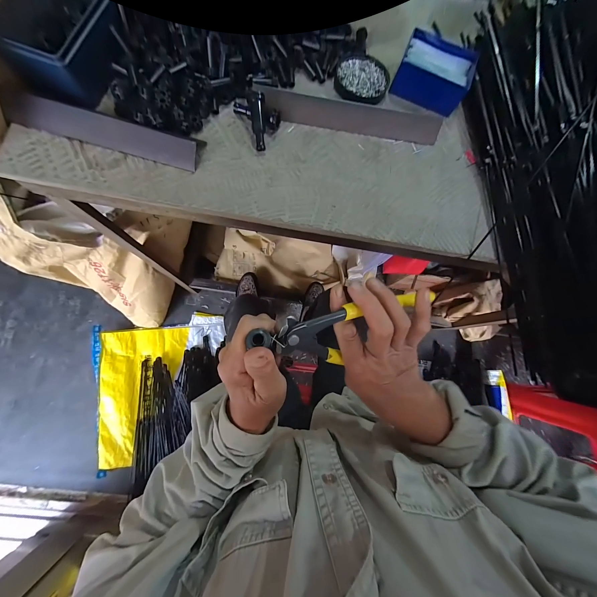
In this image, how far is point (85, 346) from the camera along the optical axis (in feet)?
3.497

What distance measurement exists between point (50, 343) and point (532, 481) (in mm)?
1463

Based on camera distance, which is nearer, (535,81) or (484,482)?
(484,482)

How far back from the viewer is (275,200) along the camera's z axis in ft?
1.131

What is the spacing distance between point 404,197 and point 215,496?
1.407 ft

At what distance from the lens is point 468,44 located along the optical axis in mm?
420

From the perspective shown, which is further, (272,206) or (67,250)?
(67,250)

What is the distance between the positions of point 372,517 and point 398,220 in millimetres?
339

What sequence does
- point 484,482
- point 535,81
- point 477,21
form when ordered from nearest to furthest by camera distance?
point 484,482
point 535,81
point 477,21

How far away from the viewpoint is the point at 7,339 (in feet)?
3.337

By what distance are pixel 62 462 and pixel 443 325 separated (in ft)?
5.352

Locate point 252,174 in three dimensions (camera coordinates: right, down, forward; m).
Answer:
(-0.064, -0.173, 0.350)

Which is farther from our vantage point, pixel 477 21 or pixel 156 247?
pixel 156 247

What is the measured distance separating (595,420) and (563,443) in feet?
1.806

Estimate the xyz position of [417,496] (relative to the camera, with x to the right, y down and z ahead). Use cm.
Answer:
(10.2, 16.9, 21.4)

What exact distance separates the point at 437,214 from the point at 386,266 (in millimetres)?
492

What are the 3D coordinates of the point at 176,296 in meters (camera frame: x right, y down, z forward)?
(-0.522, -0.009, 1.079)

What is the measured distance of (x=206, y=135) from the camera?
0.356 metres

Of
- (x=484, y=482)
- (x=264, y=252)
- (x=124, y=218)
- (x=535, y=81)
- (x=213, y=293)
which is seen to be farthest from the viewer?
(x=213, y=293)

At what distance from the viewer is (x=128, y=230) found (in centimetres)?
60.1

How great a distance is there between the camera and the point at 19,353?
102.2cm

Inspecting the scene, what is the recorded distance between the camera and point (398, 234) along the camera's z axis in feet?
1.168

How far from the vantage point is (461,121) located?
419 millimetres
